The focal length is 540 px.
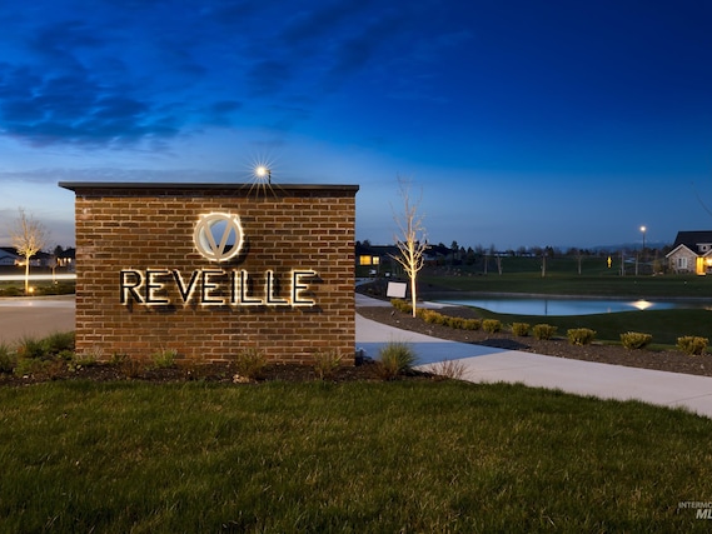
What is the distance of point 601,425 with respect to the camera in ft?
18.4

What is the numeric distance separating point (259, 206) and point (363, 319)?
9.07 metres

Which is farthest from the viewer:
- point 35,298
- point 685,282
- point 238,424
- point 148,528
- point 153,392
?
point 685,282

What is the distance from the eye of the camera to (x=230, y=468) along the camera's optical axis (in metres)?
4.31

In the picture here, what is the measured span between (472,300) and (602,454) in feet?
104

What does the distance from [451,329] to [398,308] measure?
577 centimetres

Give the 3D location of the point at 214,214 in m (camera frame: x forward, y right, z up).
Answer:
(8.71, -2.28, 0.85)

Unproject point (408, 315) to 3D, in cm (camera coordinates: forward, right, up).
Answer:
(1856, 178, -166)

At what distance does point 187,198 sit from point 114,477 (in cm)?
542

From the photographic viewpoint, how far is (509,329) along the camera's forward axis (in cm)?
1519

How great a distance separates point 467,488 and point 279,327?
5218 mm

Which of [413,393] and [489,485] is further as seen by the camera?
[413,393]

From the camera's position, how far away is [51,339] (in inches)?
376

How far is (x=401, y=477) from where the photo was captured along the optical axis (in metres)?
4.20

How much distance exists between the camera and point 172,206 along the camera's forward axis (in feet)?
28.6

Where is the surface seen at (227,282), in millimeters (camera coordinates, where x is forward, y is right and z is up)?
(8733, -2083, -243)

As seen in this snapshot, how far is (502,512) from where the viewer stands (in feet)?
12.1

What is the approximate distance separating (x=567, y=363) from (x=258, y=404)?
5968 millimetres

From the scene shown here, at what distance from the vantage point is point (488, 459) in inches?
180

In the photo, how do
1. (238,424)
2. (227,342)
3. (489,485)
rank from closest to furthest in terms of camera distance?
1. (489,485)
2. (238,424)
3. (227,342)

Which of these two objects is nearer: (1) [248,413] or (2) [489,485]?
(2) [489,485]

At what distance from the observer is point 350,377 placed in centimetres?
801

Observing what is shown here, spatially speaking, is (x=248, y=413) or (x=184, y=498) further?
(x=248, y=413)
